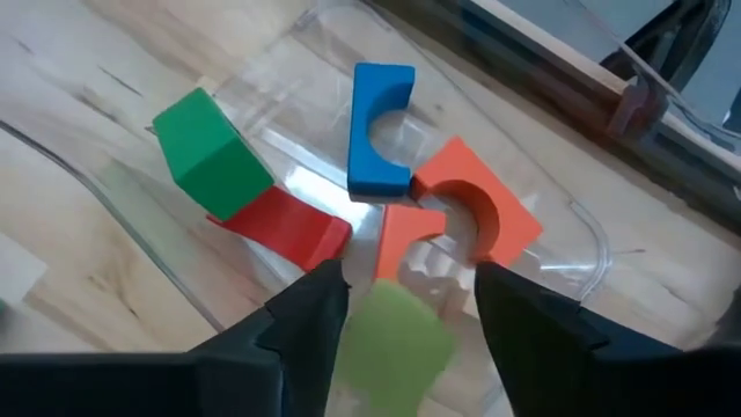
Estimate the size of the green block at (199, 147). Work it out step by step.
Actual span ≈ 5.6 cm
Edge pixels: (169, 108), (244, 205)
Span in the image = √((244 - 169)² + (205 - 108)²) = 123 px
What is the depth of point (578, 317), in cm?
6.8
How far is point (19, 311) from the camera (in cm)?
19.2
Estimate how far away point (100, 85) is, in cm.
21.3
